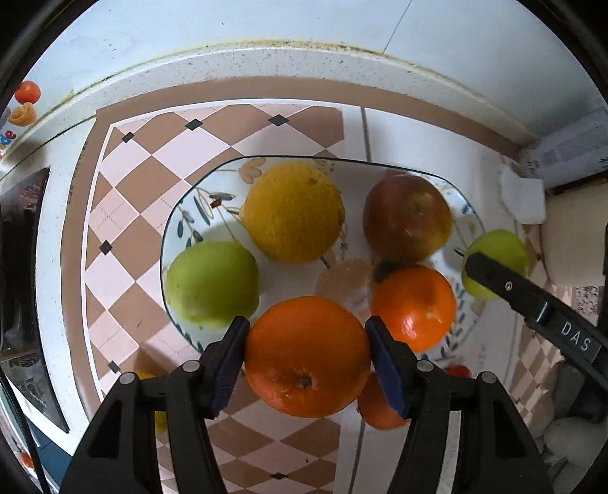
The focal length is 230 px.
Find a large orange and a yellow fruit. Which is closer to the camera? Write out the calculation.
Large orange: at (304, 357), depth: about 8.3 cm
Yellow fruit: at (292, 212), depth: about 11.7 cm
Depths: 8.3 < 11.7
Closer: large orange
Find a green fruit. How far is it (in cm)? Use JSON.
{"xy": [212, 283], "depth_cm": 11.9}
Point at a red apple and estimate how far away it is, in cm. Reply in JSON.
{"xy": [406, 218], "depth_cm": 12.9}
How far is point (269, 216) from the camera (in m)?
0.119
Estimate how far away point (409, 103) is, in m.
0.207
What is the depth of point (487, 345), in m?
0.202
